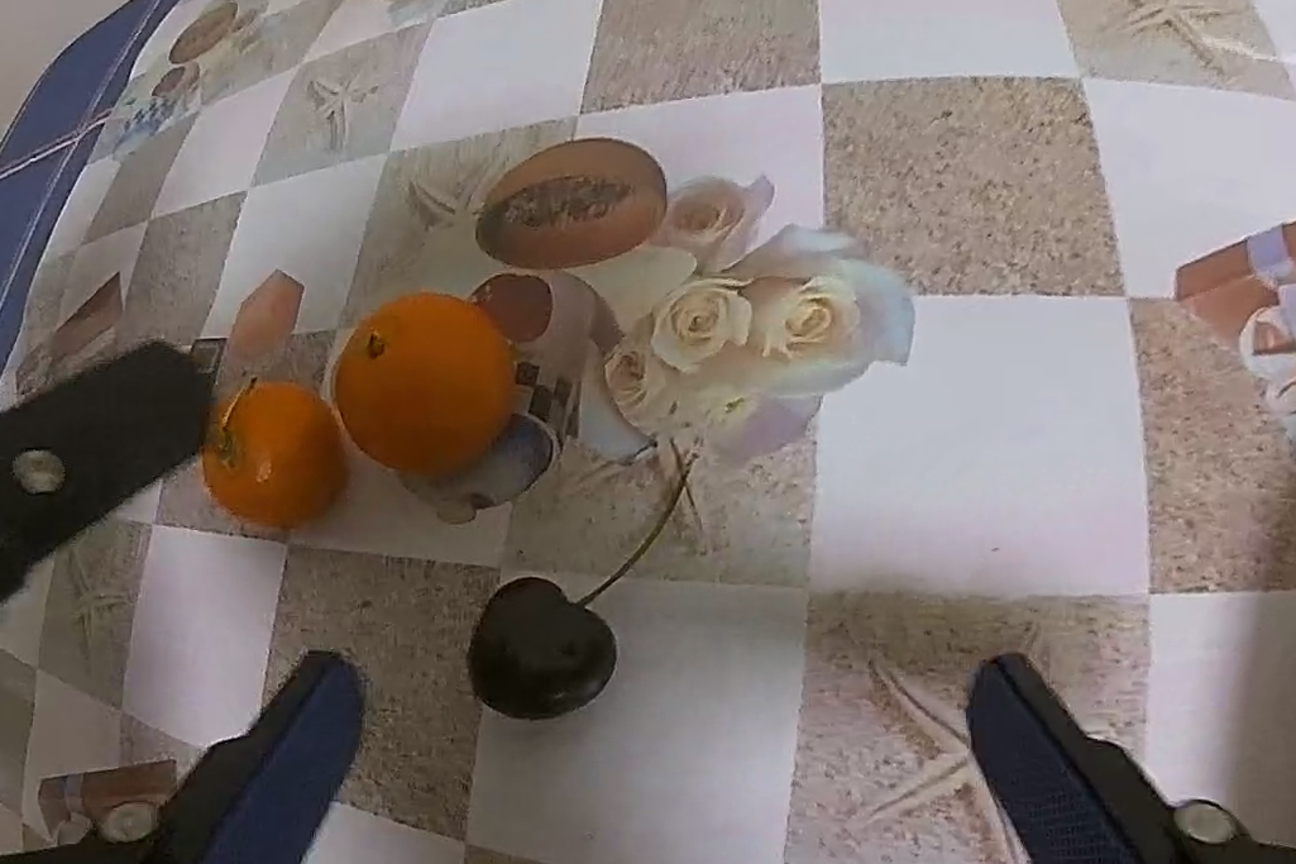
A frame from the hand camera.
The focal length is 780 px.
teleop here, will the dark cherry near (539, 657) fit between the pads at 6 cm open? yes
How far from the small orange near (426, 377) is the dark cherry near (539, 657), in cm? Around 6.0 cm.
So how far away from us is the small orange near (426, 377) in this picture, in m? The camera is 0.151 m from the small orange near (426, 377).
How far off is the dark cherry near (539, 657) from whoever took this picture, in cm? 13.6 cm.
